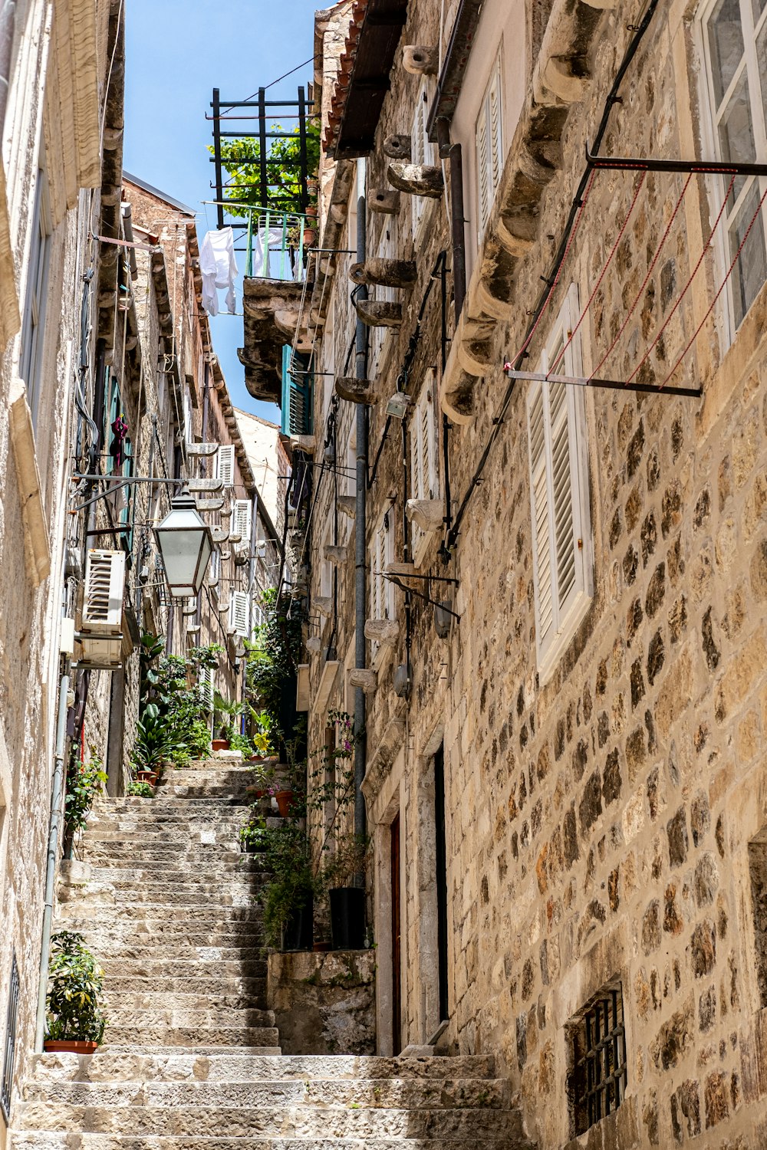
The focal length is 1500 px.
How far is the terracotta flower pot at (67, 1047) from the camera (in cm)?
1011.7
